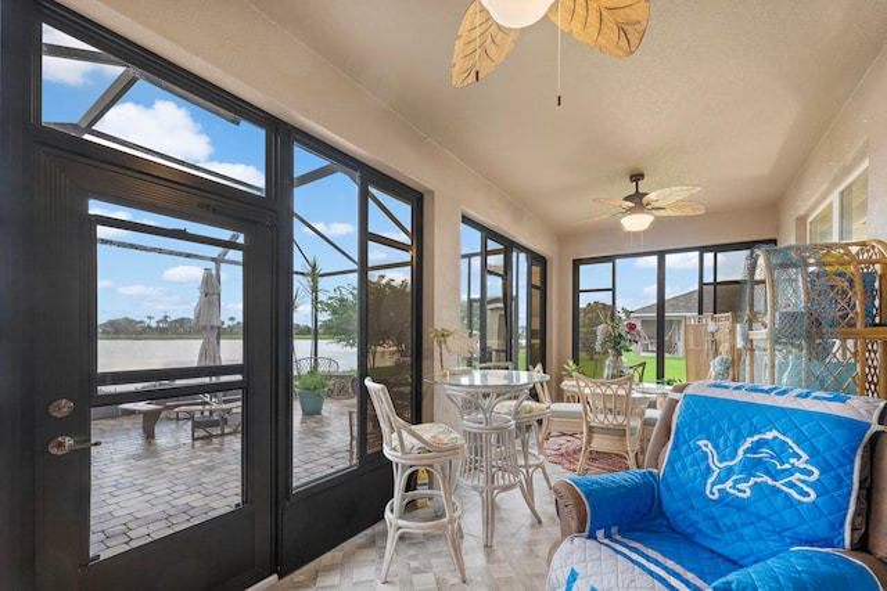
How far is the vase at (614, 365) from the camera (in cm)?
407.8
